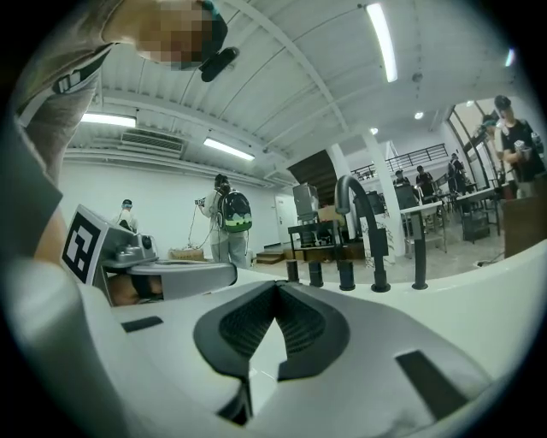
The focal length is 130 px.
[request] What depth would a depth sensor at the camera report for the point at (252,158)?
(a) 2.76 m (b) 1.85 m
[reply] a
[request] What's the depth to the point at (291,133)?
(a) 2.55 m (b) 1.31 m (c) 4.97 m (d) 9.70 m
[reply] a
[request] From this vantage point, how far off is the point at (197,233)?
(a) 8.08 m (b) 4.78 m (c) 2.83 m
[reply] c
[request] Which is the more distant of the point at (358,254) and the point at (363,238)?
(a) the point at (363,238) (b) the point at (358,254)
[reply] b
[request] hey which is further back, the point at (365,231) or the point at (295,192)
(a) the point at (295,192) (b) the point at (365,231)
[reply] a
